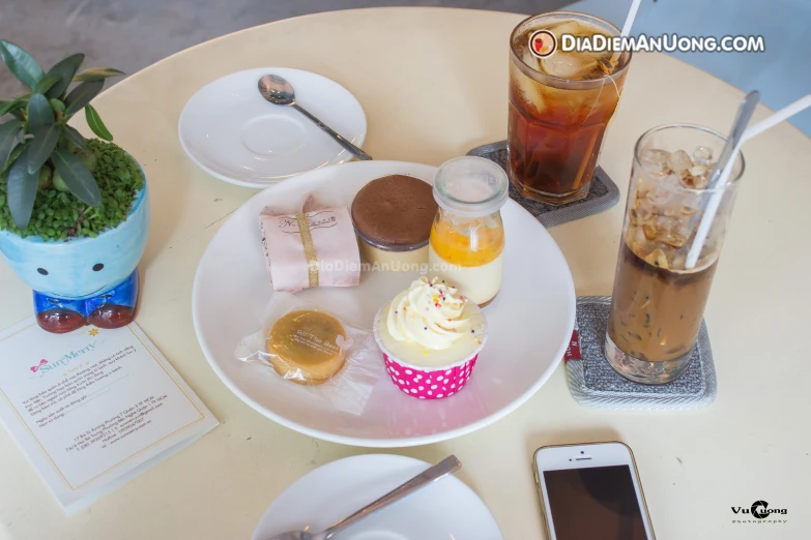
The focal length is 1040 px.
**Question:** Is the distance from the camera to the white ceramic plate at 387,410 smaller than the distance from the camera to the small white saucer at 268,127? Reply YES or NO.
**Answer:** YES

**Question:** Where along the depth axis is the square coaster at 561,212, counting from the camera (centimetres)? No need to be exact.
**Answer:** Roughly 75 cm from the viewpoint.

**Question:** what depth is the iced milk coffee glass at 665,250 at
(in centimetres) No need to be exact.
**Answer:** That's 59 cm.

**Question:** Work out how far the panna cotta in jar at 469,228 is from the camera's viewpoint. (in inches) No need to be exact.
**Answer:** Approximately 26 in.

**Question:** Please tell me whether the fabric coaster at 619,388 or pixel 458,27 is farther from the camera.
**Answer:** My answer is pixel 458,27.

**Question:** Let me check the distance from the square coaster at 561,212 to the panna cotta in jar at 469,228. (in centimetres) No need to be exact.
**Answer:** It's about 13 cm.

